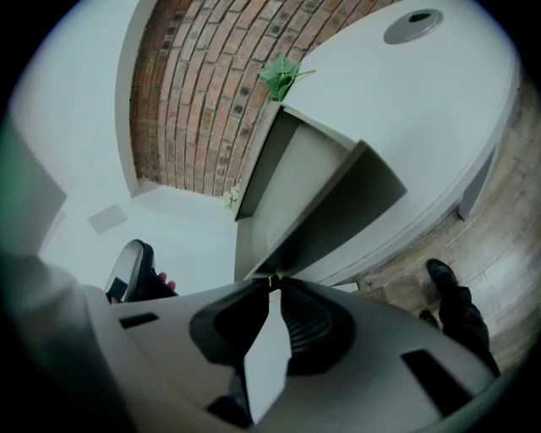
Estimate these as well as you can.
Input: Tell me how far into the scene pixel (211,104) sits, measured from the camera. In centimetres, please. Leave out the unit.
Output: 40.2
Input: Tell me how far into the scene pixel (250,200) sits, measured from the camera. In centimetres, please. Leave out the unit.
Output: 25.1
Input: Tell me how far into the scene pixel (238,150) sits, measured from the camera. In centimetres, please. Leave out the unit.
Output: 56.4
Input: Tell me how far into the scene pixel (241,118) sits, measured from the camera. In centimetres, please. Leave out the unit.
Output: 46.4
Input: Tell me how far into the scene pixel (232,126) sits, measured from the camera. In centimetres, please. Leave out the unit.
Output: 48.2
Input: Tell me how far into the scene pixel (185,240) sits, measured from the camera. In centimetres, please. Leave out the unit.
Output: 63.6
